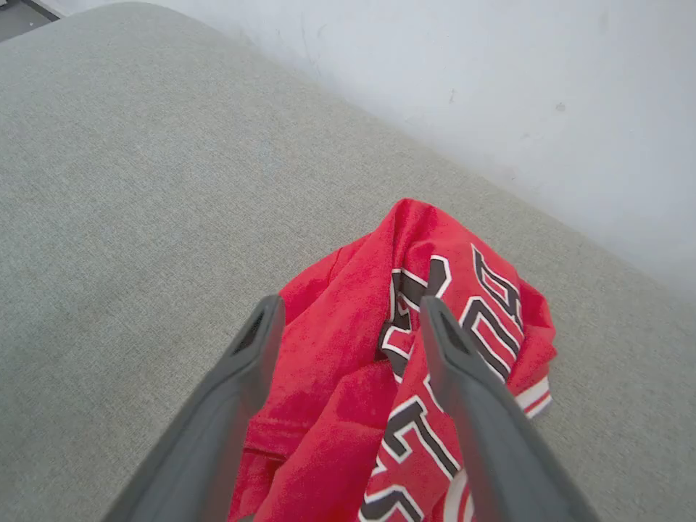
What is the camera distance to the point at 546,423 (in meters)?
0.232

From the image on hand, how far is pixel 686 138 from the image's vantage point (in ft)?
1.071

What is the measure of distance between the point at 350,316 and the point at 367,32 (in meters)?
0.437

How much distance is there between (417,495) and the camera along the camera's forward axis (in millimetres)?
165

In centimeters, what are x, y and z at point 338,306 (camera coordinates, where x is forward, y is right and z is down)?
(21.4, -0.6, 2.7)

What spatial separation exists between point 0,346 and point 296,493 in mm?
232

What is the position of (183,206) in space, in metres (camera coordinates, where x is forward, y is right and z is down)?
(0.293, -0.134, -0.044)

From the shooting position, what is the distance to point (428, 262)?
222mm

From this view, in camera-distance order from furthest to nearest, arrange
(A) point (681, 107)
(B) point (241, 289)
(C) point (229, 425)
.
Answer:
(A) point (681, 107)
(B) point (241, 289)
(C) point (229, 425)

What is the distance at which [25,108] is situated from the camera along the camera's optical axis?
0.353m

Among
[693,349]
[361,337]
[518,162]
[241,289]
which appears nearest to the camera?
[361,337]

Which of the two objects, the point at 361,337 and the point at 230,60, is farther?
the point at 230,60

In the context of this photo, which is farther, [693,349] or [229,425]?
[693,349]

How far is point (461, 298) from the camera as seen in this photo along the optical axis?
0.196m

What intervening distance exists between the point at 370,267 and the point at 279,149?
0.607 ft

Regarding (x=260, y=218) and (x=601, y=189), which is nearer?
(x=260, y=218)

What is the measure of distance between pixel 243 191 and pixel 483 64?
313mm

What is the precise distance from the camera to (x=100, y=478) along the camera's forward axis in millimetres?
203

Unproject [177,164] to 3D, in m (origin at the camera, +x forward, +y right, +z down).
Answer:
(0.319, -0.152, -0.086)

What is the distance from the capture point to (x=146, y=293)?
253mm

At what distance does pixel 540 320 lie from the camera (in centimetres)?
21.9

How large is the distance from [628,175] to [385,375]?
37.8cm

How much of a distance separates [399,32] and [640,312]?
0.411 m
